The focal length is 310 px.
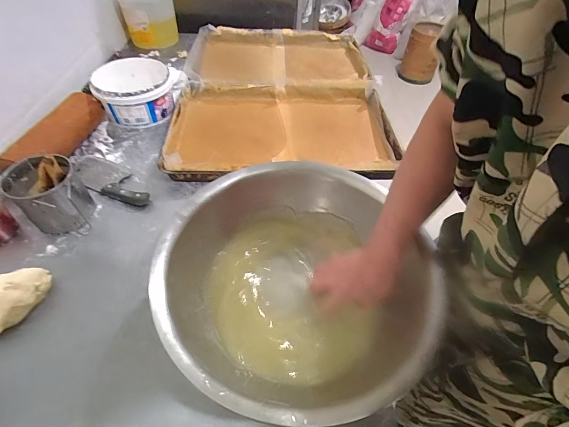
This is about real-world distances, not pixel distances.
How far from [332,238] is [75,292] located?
1.589ft

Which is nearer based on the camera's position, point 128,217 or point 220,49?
point 128,217

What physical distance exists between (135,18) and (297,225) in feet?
3.28

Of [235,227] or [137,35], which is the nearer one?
[235,227]

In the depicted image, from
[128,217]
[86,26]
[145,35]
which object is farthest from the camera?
[145,35]

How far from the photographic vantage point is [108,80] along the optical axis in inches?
33.94

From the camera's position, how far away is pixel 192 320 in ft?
1.65

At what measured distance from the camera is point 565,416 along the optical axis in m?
0.23

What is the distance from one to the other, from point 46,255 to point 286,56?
0.97 metres

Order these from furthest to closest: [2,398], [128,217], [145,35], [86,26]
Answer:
[145,35] → [86,26] → [128,217] → [2,398]

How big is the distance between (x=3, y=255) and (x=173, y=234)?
0.40 m

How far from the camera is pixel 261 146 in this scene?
0.84 meters

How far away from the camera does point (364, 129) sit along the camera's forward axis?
914 millimetres

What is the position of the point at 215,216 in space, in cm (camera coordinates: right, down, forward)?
(-12.7, 0.6, 56.9)

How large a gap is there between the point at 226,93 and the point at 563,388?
0.97 meters

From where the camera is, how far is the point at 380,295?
0.48m

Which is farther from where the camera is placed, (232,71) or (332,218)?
(232,71)

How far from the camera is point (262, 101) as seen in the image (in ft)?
3.20

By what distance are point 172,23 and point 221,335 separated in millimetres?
1142

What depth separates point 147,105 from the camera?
0.84 meters

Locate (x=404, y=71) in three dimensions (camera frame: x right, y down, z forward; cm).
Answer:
(95.9, -113.5, 247.2)

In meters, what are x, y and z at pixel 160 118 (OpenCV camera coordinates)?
(-0.359, -0.274, 0.896)

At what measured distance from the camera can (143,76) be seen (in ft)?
3.04
